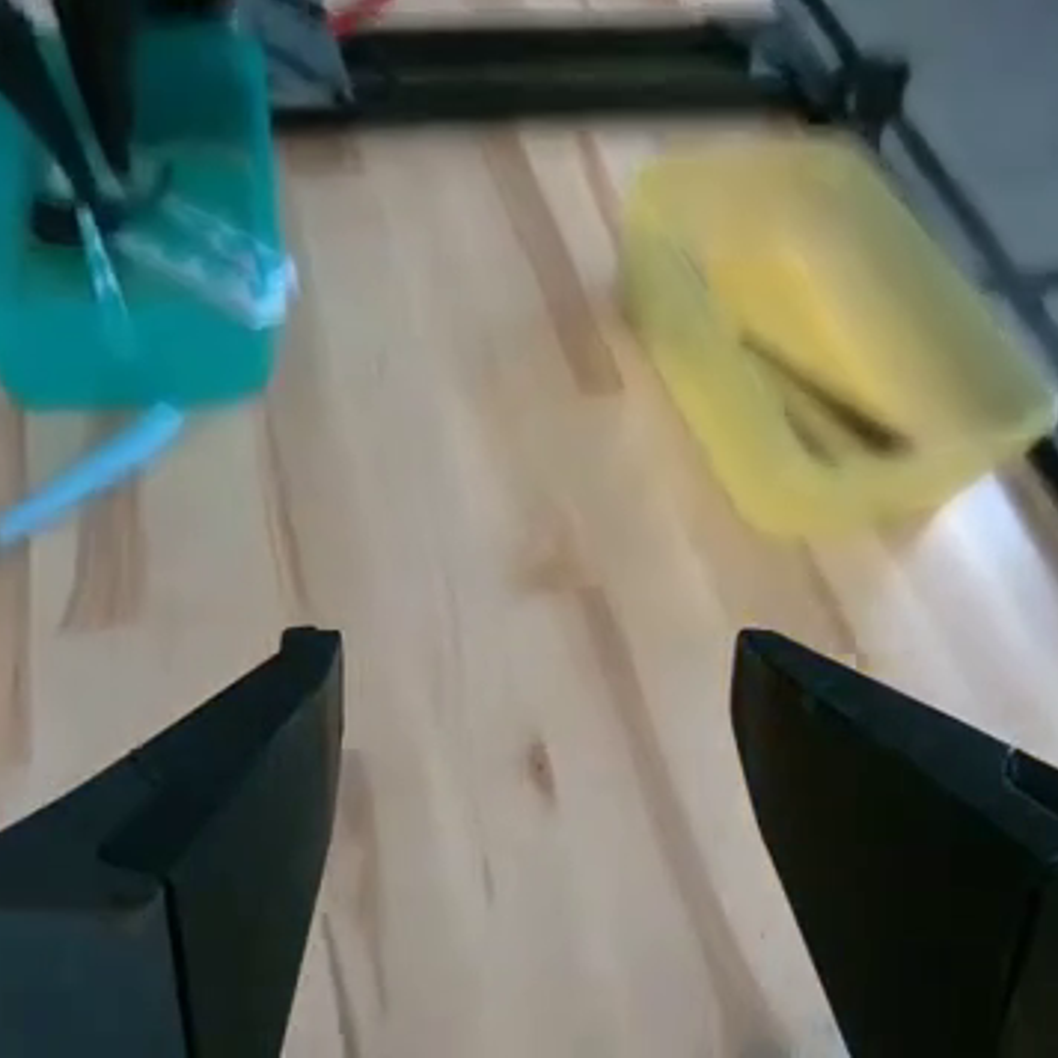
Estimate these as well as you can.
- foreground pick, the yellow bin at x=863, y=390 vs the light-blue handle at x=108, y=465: the light-blue handle
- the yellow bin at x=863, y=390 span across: 5.6 inches
